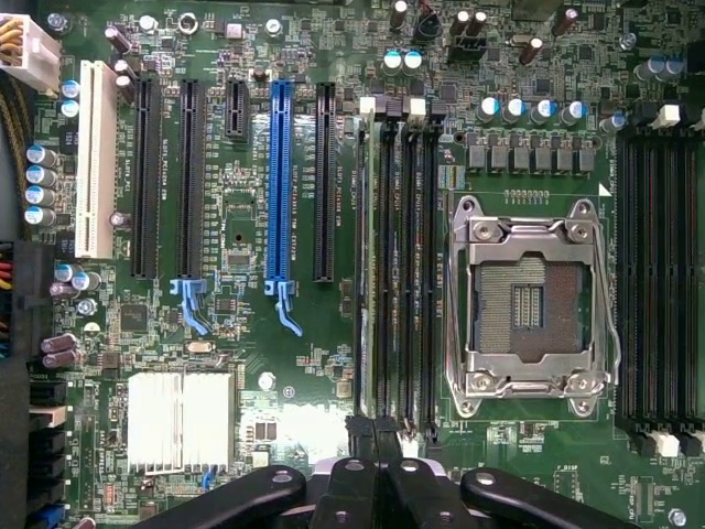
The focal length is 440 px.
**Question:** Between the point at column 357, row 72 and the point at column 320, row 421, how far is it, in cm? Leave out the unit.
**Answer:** 16.5

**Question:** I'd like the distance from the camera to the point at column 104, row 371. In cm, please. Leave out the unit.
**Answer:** 19.8

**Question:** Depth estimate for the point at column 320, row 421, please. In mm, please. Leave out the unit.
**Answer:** 201

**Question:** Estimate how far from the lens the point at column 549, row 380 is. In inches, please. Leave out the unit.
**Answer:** 7.9

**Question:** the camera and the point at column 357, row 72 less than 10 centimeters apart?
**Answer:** No.

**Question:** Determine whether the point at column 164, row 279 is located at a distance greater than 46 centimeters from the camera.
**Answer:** No.

